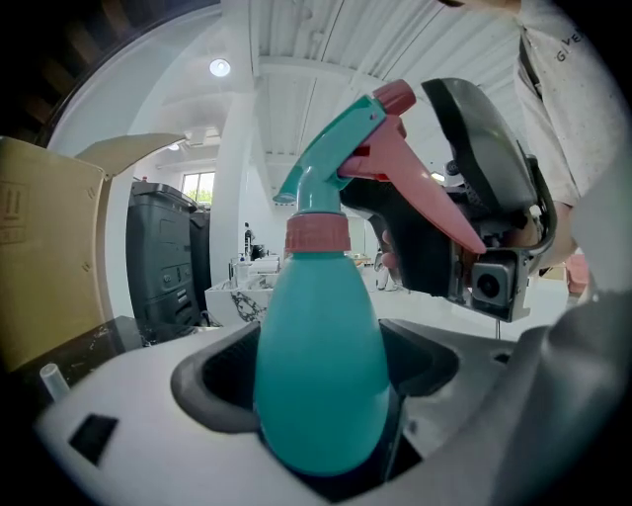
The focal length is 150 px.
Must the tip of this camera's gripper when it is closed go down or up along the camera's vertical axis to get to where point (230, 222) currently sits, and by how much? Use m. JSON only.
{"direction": "up", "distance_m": 0.262}

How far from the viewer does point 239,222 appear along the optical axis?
1.070 m

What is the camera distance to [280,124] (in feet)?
5.946

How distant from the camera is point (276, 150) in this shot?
2.471 meters

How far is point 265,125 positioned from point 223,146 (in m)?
1.267

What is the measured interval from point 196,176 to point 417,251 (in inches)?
291.84

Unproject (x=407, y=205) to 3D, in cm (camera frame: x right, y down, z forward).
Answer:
(6.1, -3.1, 9.1)

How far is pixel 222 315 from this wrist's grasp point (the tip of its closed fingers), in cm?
68.6

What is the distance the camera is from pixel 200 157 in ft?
13.865

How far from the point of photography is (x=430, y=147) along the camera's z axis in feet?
6.867

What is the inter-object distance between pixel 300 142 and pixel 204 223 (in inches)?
84.51

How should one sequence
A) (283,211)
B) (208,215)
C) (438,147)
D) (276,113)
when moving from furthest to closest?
(283,211), (438,147), (276,113), (208,215)

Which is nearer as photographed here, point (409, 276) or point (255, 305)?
point (409, 276)

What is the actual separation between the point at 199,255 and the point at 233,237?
36.3 cm

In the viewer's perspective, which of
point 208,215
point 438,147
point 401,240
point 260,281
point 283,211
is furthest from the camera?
point 283,211

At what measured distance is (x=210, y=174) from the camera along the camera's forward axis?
480.8 centimetres

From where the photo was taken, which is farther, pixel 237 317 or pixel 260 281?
pixel 260 281

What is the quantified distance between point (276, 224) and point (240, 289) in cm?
443.0

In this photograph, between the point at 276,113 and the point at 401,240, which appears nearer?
the point at 401,240

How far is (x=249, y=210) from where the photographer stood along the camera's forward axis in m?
4.693

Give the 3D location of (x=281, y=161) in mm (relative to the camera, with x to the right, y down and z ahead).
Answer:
(-709, -1731, 2621)

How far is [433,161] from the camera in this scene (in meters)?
2.498

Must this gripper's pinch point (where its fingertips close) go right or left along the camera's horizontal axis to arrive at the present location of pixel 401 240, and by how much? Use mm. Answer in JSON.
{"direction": "right", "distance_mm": 51}

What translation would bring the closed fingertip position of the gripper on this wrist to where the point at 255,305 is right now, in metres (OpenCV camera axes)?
(-0.287, 0.193, 0.500)

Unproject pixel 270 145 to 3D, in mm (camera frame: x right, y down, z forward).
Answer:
(-869, -1885, 2302)

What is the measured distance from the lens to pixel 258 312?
2.008 ft

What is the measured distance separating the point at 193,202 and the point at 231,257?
1.568 ft
